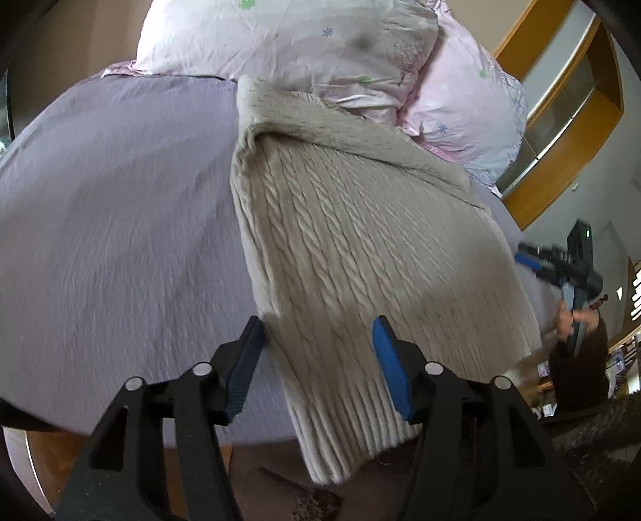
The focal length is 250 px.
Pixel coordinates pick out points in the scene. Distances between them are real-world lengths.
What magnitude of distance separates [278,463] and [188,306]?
0.099m

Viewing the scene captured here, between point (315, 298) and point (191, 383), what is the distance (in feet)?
0.319

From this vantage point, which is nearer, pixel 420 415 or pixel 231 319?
pixel 420 415

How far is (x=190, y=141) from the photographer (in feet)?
0.654

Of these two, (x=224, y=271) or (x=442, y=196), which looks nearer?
(x=224, y=271)

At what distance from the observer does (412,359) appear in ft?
0.277

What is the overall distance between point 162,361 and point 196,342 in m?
0.023

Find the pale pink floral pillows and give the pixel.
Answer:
(313, 48)

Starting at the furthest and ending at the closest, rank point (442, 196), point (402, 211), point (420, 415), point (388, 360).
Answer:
point (442, 196) > point (402, 211) > point (388, 360) > point (420, 415)

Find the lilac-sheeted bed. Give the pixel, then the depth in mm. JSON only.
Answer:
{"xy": [120, 225], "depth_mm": 126}

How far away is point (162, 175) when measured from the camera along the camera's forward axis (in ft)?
0.536

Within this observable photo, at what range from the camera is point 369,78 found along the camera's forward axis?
36.4cm

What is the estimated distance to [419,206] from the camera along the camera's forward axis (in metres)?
0.291

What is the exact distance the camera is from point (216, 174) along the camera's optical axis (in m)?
0.188

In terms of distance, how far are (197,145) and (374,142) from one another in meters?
0.266

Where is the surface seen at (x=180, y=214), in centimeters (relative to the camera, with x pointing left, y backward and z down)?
(9.9, -15.2, -3.3)

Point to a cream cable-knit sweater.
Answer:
(353,241)

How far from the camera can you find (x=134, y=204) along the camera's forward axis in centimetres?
13.9

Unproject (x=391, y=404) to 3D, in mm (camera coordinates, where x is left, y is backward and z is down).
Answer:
(-45, -133, 90)

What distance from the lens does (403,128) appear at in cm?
48.3
